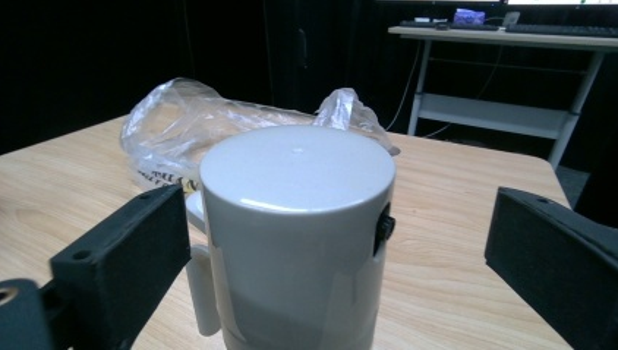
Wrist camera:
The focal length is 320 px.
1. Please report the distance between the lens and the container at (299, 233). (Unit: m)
0.073
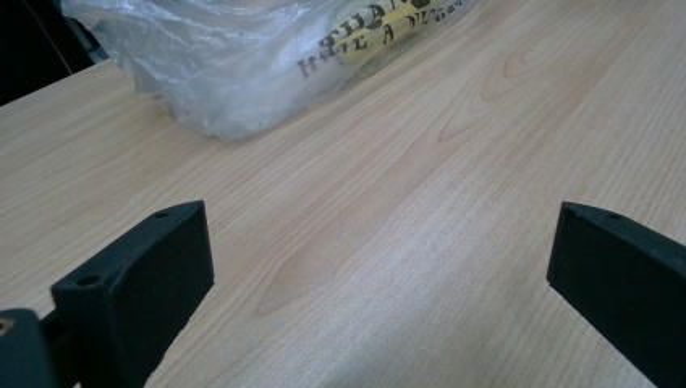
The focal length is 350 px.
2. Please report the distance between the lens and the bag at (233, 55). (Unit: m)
0.211
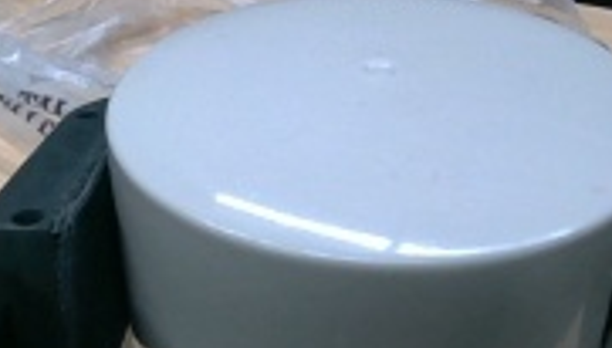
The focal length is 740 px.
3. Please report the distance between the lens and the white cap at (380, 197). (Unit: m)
0.054
